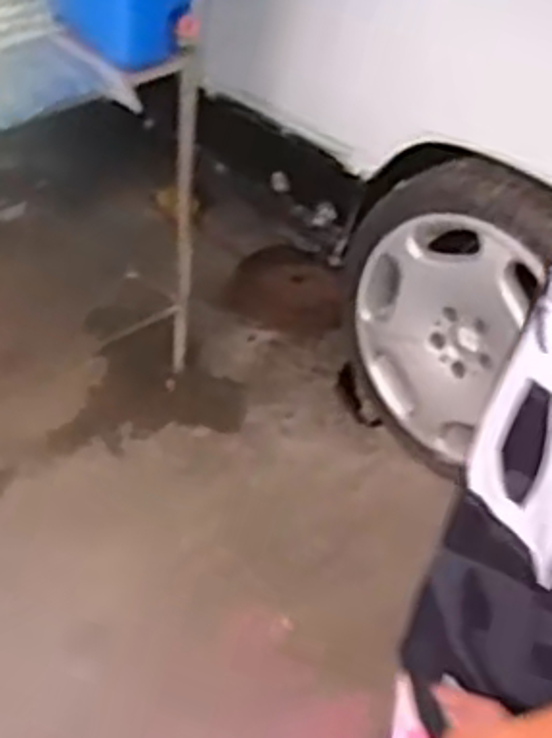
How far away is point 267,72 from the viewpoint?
231.2 centimetres

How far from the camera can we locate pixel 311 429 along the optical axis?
230.3 centimetres

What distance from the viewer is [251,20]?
2300mm

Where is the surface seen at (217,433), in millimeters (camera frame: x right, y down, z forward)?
(-128, 140, 2312)

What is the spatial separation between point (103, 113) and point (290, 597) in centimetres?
134.9

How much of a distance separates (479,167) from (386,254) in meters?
0.275

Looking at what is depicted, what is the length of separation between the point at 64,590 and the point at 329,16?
1196mm

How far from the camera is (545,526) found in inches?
31.32

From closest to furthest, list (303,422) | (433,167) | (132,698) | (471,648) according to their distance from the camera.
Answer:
(471,648) → (132,698) → (433,167) → (303,422)

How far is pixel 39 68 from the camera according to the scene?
183.0cm

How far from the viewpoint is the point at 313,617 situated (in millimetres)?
1830

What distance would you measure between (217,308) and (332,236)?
441 millimetres

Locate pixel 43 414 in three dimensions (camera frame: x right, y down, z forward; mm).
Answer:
(-515, 100, 2340)

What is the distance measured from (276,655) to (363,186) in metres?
0.954

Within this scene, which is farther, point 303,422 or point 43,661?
point 303,422

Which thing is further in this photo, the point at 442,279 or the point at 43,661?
the point at 442,279

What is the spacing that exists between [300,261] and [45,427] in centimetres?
69.0

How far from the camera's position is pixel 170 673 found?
69.84 inches

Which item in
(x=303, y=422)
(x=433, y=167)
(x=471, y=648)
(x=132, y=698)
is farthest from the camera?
(x=303, y=422)

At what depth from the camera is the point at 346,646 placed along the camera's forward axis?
176.5 centimetres

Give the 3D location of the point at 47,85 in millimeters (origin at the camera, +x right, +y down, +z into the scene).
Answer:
(-385, -472, 1817)

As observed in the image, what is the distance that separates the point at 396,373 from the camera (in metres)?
2.237

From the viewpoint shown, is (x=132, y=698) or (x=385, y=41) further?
(x=385, y=41)
